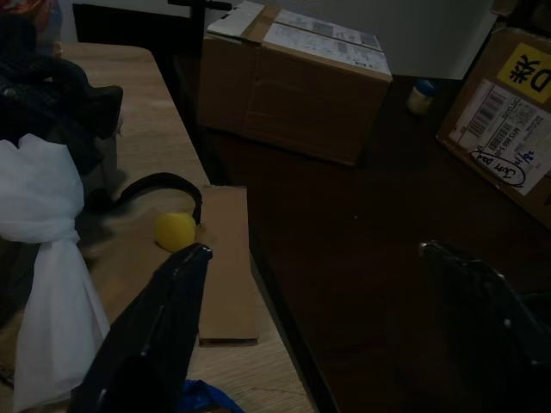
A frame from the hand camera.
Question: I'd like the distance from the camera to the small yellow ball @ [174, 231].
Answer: 24.8 centimeters

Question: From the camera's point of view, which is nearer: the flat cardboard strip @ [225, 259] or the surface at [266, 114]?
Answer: The flat cardboard strip @ [225, 259]

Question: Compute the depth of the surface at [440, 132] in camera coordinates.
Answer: 57.7 centimeters

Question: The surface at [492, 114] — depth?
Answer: 49.5 centimeters

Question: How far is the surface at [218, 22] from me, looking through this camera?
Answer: 38.5 centimeters

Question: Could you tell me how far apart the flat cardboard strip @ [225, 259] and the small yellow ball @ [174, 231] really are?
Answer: 4.2 centimeters

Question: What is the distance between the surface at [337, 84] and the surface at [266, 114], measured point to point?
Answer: 8.8 centimeters

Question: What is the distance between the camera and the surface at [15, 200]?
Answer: 17.0 centimeters

